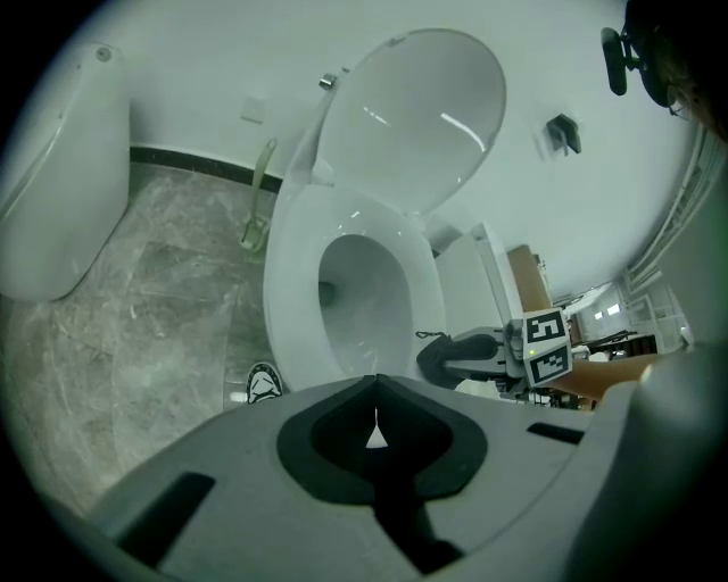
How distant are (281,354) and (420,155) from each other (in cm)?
44.2

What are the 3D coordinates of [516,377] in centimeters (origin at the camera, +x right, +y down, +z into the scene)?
(19.7, 11.7, 17.5)

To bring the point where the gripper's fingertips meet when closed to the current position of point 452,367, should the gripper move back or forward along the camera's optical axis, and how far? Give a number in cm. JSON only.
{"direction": "forward", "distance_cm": 13.0}

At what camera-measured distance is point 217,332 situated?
41.9 cm

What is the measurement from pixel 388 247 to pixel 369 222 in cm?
7.1

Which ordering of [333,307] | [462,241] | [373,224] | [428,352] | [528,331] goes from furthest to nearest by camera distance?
[462,241] > [333,307] > [373,224] > [428,352] > [528,331]

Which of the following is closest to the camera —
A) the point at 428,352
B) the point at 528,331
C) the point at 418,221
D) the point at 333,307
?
the point at 528,331

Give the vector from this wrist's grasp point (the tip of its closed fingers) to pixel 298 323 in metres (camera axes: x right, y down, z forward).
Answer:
(-0.099, -0.013, 0.096)

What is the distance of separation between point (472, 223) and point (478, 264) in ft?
1.18

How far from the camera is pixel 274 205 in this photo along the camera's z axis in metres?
0.67

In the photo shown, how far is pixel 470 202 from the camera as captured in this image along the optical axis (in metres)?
0.78

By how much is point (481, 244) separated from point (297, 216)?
0.81m

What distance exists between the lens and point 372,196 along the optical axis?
0.36 m

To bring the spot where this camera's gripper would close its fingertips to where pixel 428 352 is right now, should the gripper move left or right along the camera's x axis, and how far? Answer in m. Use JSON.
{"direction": "right", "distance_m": 0.089}

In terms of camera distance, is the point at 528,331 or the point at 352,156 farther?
the point at 352,156

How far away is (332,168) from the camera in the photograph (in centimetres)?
30.5

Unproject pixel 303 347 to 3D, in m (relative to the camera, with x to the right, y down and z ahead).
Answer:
(-0.084, 0.070, 0.201)

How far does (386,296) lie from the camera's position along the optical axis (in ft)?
1.38

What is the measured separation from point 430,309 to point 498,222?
979mm

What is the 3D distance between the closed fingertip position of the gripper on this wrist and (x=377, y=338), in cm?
29.9

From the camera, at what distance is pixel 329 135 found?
9.76 inches

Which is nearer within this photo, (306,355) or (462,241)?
(306,355)

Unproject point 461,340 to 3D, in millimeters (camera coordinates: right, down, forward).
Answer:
(156, 85, 272)

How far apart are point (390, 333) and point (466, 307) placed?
563mm

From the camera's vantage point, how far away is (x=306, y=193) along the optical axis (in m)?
0.25

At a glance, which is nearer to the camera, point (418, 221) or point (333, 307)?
point (418, 221)

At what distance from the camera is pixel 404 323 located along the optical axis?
372mm
